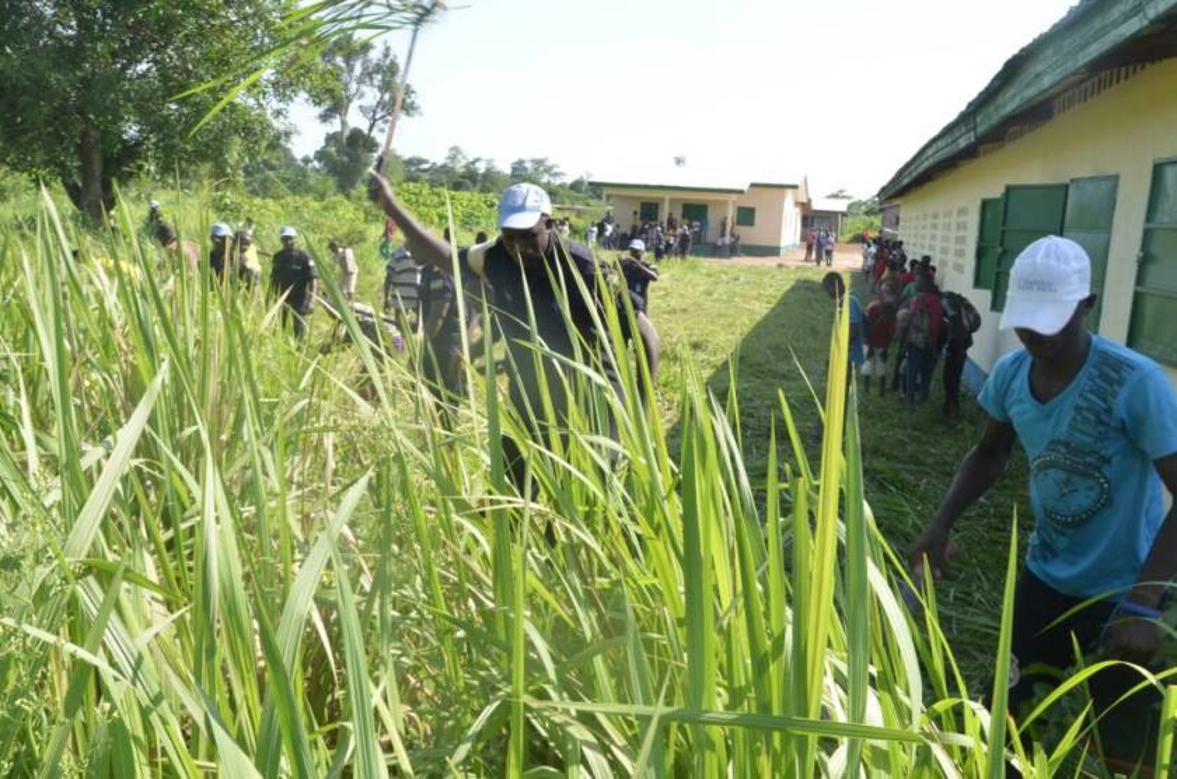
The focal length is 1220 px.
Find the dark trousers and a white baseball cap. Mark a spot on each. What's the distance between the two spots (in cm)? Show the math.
Dark trousers: pixel (1060, 656), depth ≈ 320.4 cm
White baseball cap: pixel (1047, 285), depth ≈ 299.5 cm
Gap in the image plane ≈ 96.6 cm
Depth gap = 320.4 − 299.5 = 20.9 cm
Distance = √(gap in the image plane² + depth gap²) = √(96.6² + 20.9²) = 98.8 cm
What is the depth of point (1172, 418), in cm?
294.1
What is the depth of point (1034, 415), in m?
3.17
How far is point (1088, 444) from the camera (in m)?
3.05
